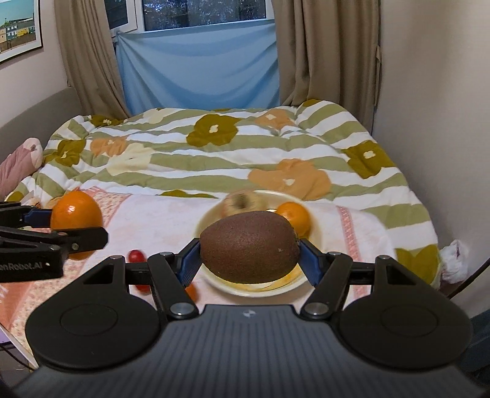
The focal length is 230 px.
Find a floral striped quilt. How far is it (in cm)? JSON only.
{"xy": [214, 144], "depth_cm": 95.3}
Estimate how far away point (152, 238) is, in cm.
37.1
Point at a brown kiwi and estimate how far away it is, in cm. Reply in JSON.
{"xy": [250, 246], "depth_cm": 11.6}
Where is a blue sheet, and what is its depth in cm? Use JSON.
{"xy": [199, 67], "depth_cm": 136.8}
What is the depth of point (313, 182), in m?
0.736
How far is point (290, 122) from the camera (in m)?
1.150
